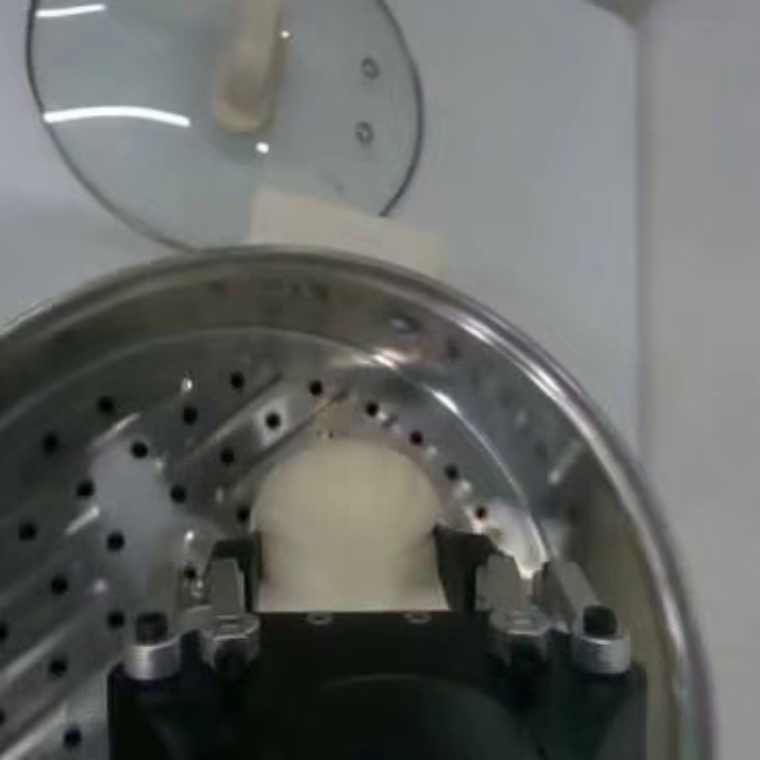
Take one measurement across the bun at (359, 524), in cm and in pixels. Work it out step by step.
Actual size ≈ 6.1 cm
Endpoints: (255, 524), (432, 524)
Apparent size = 432 − 255 = 177 px
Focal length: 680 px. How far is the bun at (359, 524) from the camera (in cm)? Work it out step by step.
Depth = focal length × actual size ÷ apparent size = 680 × 6.1 ÷ 177 = 23.4 cm
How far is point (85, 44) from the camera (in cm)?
45.7
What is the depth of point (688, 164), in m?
0.56
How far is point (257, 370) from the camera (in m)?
0.29
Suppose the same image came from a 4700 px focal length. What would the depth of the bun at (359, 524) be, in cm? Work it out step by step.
Depth = focal length × actual size ÷ apparent size = 4700 × 6.1 ÷ 177 = 162.0 cm
